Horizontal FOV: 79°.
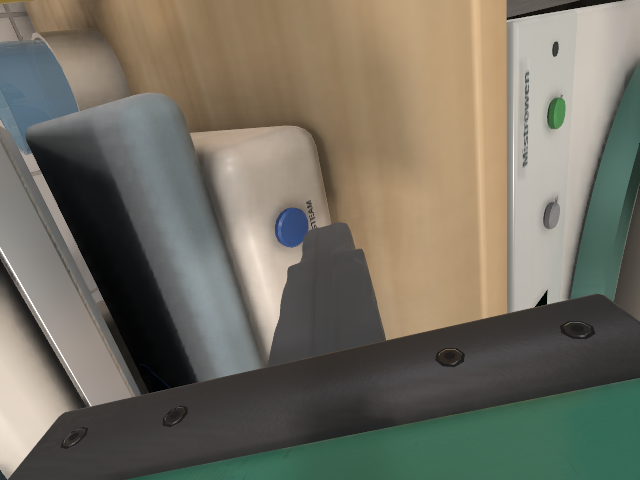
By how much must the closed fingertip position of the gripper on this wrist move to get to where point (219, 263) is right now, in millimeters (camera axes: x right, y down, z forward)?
(-57, 8, 13)

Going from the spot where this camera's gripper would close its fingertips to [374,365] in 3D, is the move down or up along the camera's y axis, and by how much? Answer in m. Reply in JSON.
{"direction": "down", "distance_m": 0.018}

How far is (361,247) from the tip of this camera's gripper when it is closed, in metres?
0.057

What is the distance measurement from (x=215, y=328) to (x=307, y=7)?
6.71 inches

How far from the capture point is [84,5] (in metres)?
0.382

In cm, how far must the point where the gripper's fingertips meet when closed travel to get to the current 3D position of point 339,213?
5.9

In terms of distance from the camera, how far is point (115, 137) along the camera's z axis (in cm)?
17.3

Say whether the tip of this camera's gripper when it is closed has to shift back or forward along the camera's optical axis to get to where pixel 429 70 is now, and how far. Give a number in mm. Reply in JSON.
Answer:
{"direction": "back", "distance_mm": 23}

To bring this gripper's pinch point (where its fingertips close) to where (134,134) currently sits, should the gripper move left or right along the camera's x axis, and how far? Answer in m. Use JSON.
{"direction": "left", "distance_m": 0.084}

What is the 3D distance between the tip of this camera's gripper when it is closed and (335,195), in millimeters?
59

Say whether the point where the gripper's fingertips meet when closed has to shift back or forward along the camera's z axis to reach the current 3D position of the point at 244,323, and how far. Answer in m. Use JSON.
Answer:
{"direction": "forward", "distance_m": 0.031}

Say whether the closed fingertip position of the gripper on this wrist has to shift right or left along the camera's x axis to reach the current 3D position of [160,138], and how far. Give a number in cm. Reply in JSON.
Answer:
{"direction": "left", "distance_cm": 7.5}

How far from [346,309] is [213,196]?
0.115 metres

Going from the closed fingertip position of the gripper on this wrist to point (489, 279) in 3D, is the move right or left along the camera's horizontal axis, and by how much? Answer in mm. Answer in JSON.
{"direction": "right", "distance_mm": 77}

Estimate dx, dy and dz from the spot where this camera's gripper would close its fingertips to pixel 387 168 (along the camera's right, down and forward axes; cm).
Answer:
(2.9, -4.1, 1.4)

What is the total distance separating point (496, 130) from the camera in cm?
16.8

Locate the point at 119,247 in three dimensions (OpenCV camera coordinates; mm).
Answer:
(-134, 5, 258)

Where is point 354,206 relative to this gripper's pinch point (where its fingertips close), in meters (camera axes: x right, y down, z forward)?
(0.015, -0.024, 0.043)

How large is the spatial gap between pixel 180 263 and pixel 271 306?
0.056 meters

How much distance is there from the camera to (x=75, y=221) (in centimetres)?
33.7
